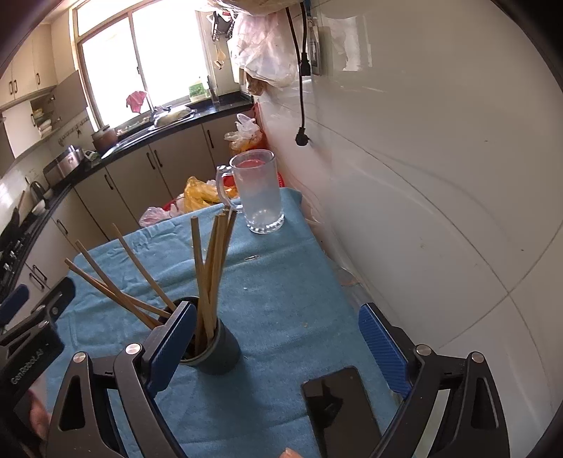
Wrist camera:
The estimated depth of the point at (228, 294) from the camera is 35.1 cm.
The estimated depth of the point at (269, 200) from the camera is 39.8 cm.
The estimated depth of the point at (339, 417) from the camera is 19.5 cm.
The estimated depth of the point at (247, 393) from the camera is 23.8 cm.
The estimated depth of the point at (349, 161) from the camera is 40.5 cm.
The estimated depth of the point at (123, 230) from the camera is 143.8 cm.
